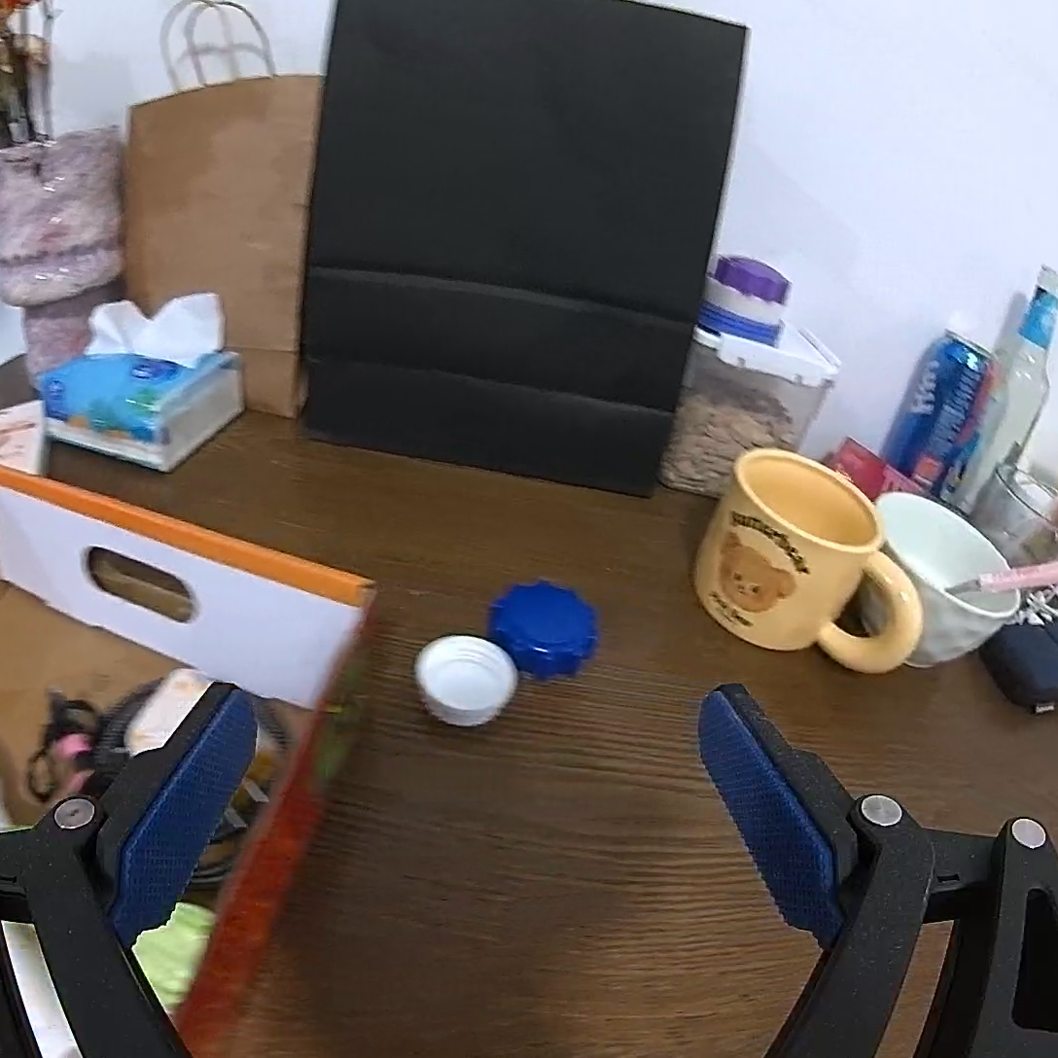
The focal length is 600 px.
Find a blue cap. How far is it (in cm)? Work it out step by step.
Position in the image: (538, 624)
Endpoints: (508, 591), (581, 664)
Size in pixels = √((581 − 508)² + (664 − 591)²) = 103 px
Real size ≈ 5.0 cm
Depth = focal length × real size ÷ size in pixels = 600 × 5.0 ÷ 103 = 29.1 cm
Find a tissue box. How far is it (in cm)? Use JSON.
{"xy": [138, 409], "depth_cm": 34.0}
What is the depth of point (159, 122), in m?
0.358
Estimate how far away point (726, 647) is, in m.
0.296
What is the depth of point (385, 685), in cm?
25.6
